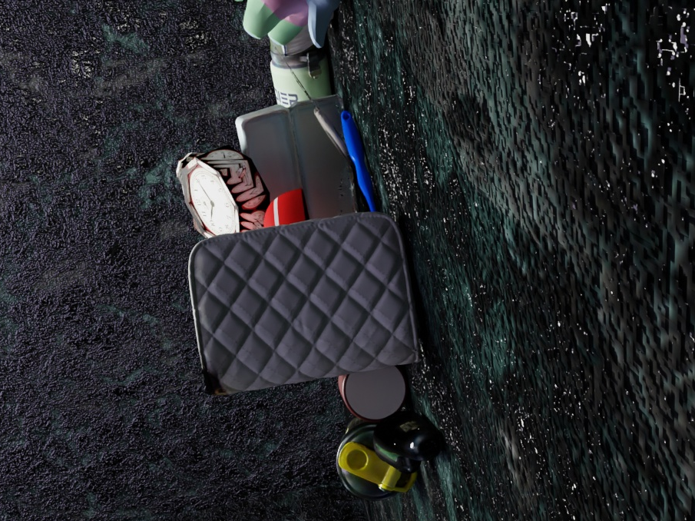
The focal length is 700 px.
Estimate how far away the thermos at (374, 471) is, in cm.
93.7
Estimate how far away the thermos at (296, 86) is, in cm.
95.2
